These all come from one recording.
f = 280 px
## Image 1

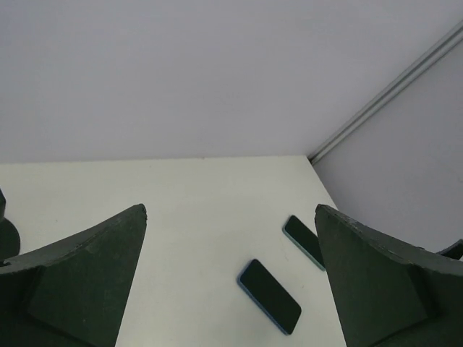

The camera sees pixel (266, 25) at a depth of forty-three centimetres.
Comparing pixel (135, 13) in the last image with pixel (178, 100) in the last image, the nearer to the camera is pixel (135, 13) in the last image.
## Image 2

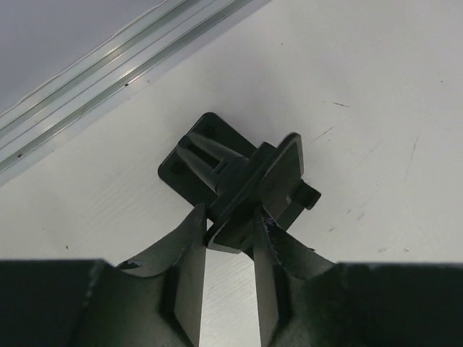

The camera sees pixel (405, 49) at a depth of twenty-four centimetres.
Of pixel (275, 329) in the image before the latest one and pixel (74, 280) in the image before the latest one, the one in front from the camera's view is pixel (74, 280) in the image before the latest one.
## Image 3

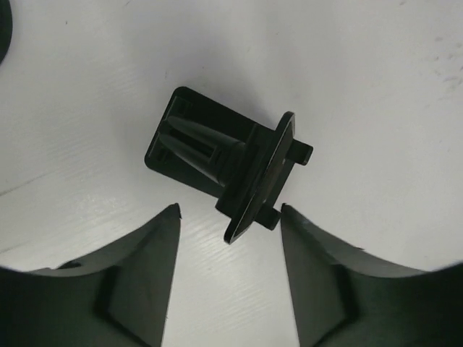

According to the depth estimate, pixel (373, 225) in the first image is eighty-three centimetres from the camera.
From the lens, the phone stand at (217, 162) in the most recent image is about seventeen centimetres away.
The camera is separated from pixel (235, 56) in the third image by twenty-three centimetres.
